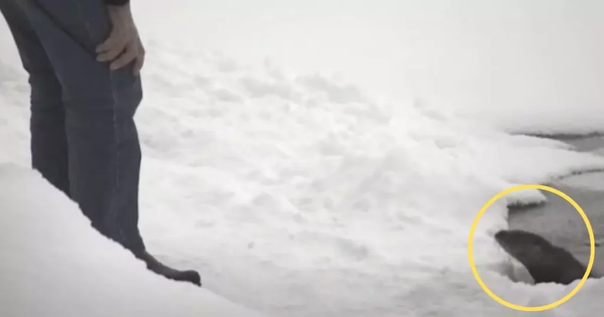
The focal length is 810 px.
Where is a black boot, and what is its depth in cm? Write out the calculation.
Position in the image: (170, 270)
Endpoints: (136, 257), (200, 283)
Span in the image = √((200 - 136)² + (283 - 257)²) = 69 px
Physical span ≈ 23.1 cm
Distance = focal length × physical span / span in the image = 810 × 23.1 / 69 = 271.2 cm
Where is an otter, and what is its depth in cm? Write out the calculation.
Position in the image: (542, 258)
Endpoints: (496, 234), (596, 277)
Span in the image = √((596 - 496)² + (277 - 234)²) = 109 px
Physical span ≈ 37.8 cm
Distance = focal length × physical span / span in the image = 810 × 37.8 / 109 = 280.9 cm
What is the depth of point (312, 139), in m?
3.064
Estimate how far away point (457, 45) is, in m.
3.227
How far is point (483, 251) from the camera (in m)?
2.791
